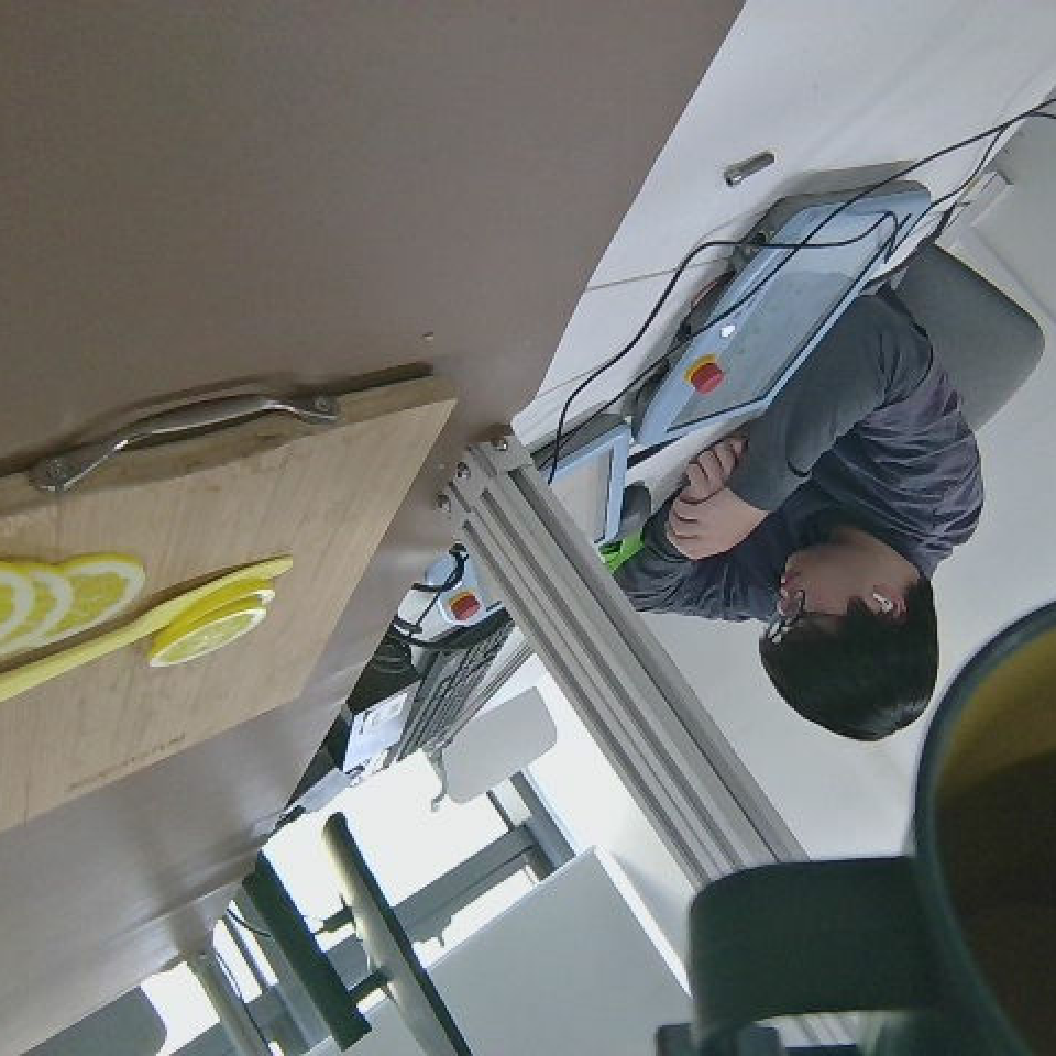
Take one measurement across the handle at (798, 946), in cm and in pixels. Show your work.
True size ≈ 2.7 cm
Opposite edges: (689, 971), (921, 919)
Size in pixels = sqrt((921 - 689)^2 + (971 - 919)^2) = 238 px
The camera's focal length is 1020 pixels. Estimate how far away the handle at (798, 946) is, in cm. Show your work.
Depth = focal length * true size / size in pixels = 1020 * 2.7 / 238 = 11.6 cm
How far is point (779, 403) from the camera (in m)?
1.156
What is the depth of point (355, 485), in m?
0.480
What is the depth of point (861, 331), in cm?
114.1
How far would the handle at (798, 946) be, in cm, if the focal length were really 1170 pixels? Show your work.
Depth = focal length * true size / size in pixels = 1170 * 2.7 / 238 = 13.3 cm
